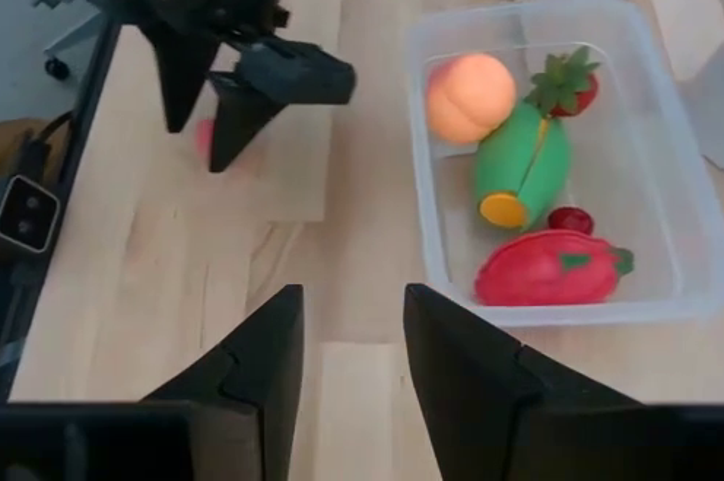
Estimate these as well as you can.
As seen in the photo, from the gripper the red pepper at <551, 268> is off to the right.
The gripper lines up with the orange-yellow round fruit at <472, 96> by moving to the right.
The small strawberry at <568, 85> is, relative to the gripper in this image, on the right.
The way the orange-yellow round fruit at <472, 96> must go, vertically in the frame, to land at the red pepper at <551, 268> is down.
The answer for where the small strawberry at <568, 85> is vertically in the image relative to the red pepper at <551, 268> is up.
